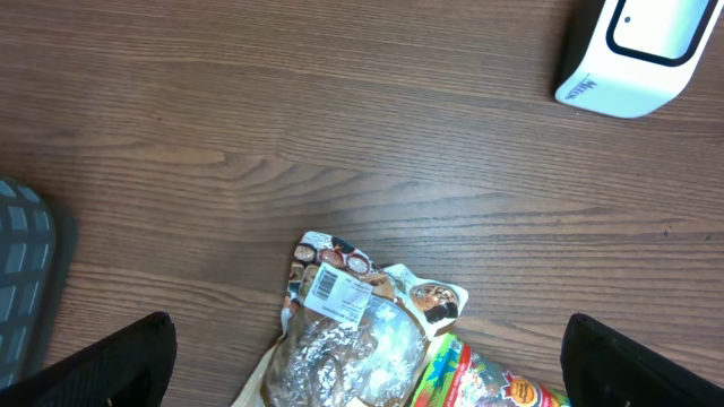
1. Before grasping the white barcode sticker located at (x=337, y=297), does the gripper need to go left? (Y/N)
Y
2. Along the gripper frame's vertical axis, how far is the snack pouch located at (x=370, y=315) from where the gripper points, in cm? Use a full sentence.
For the arm to point straight at the snack pouch located at (x=370, y=315), its up/down shift in gripper coordinates is 14 cm down.
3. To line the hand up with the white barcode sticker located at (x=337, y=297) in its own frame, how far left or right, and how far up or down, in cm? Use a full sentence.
Aligning the claw with the white barcode sticker located at (x=337, y=297) in the gripper's frame takes 2 cm to the left and 13 cm down.
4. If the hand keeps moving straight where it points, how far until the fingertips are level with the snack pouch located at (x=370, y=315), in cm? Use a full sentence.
The gripper's remaining advance to be level with the snack pouch located at (x=370, y=315) is 16 cm.
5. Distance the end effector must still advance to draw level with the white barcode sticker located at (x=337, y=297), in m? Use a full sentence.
In the gripper's forward direction, the gap from the tips to the white barcode sticker located at (x=337, y=297) measures 0.17 m.
